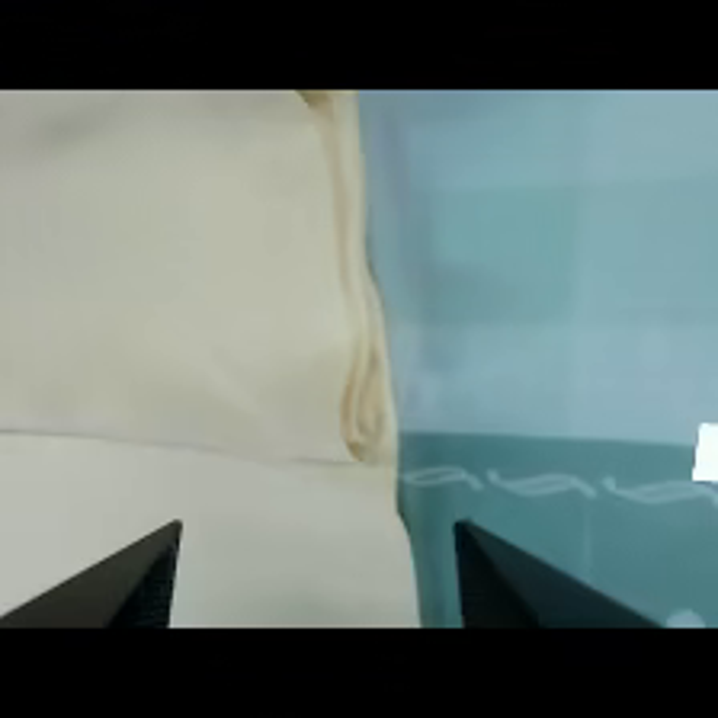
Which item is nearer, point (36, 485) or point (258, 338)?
point (258, 338)

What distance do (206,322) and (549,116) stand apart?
0.411 ft

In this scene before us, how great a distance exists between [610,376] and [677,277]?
3.6 cm

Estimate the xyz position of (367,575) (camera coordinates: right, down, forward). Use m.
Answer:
(0.023, 0.074, 0.309)

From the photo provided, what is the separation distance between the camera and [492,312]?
0.214 m

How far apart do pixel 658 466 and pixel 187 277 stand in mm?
162

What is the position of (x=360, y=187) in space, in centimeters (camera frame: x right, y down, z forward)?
(1.4, -5.9, 20.4)

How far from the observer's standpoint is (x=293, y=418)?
10.52 inches

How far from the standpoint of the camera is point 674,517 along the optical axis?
0.240m

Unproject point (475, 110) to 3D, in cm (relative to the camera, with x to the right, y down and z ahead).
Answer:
(4.1, -7.2, 18.4)

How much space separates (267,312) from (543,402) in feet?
0.303

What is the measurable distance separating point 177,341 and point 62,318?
47 mm

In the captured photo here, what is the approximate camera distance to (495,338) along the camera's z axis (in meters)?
0.219

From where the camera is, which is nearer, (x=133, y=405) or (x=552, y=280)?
(x=552, y=280)

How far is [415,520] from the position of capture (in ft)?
0.923

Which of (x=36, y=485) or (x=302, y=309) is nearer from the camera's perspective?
(x=302, y=309)

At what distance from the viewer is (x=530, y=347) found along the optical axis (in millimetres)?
218

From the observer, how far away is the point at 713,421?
8.47 inches

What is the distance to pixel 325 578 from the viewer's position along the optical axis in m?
0.318

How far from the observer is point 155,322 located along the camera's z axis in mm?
258

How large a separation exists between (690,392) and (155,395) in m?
0.183
